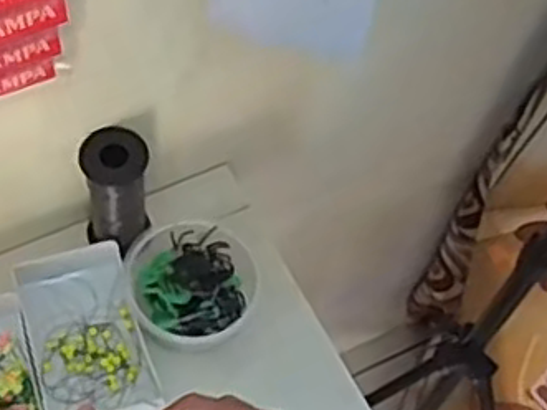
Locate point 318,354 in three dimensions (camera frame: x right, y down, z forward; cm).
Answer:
(3.3, 11.1, 72.4)

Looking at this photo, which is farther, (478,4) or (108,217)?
(478,4)

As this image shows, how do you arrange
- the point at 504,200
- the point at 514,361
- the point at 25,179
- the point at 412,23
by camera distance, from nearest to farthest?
the point at 25,179
the point at 412,23
the point at 504,200
the point at 514,361

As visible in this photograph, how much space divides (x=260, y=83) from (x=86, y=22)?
0.196 metres

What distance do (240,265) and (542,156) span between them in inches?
14.51

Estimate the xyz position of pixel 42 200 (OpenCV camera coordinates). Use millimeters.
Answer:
(-172, -3, 714)

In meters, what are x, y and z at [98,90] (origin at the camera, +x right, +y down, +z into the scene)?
(-0.118, -0.078, 0.651)

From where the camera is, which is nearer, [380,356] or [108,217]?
[108,217]

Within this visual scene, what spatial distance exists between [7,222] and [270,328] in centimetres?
21.3

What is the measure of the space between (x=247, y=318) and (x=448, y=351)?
1.186 feet

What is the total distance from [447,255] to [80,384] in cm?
62.7

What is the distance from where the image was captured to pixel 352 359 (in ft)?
4.747

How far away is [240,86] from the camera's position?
2.451 feet

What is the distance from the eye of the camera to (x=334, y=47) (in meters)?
0.591

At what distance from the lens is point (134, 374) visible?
713mm

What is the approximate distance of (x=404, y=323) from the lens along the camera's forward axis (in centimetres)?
148.3

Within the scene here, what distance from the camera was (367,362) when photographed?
4.847ft

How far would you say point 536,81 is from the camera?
0.974 m

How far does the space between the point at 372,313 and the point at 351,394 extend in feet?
2.106

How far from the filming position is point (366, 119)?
0.968m

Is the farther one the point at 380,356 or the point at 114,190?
the point at 380,356

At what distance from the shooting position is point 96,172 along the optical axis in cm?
68.0

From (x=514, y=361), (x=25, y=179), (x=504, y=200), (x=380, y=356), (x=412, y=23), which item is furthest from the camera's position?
(x=380, y=356)
